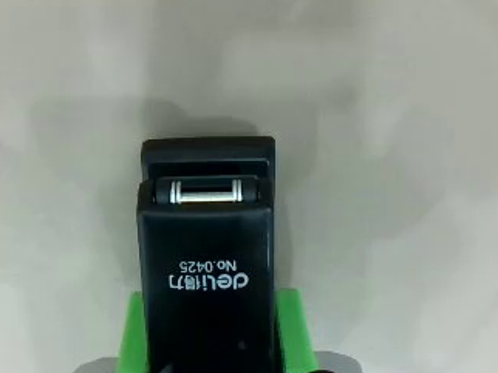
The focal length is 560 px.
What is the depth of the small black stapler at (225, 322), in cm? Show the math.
Physical size ≈ 2.8 cm
Opposite edges: (144, 325), (277, 321)
Size in pixels = √((277 - 144)² + (325 - 321)²) = 133 px
Depth = focal length · physical size / size in pixels = 560 · 2.8 / 133 = 11.8 cm
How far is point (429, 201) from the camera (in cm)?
15.0
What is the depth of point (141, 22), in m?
0.129
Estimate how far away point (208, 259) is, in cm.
11.2
